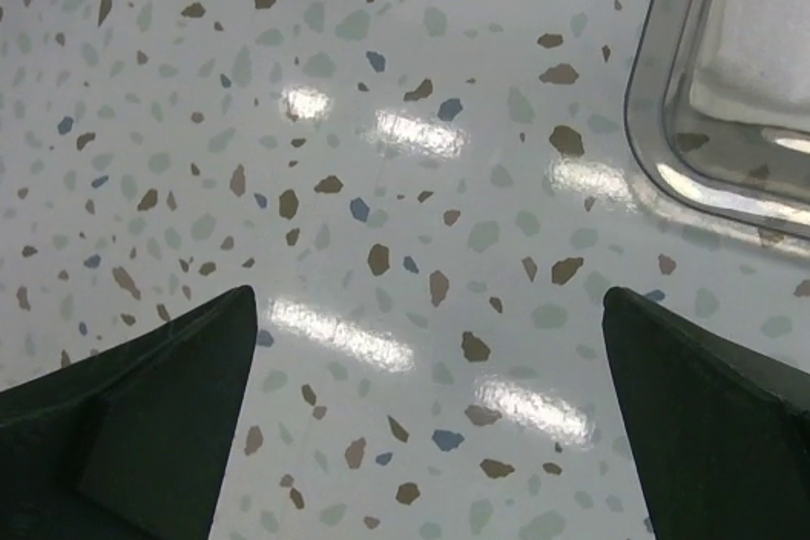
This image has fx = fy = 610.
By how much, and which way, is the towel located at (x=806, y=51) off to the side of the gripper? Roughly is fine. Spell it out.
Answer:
right seventeen centimetres
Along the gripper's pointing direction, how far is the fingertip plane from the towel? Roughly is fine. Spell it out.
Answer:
sixteen centimetres
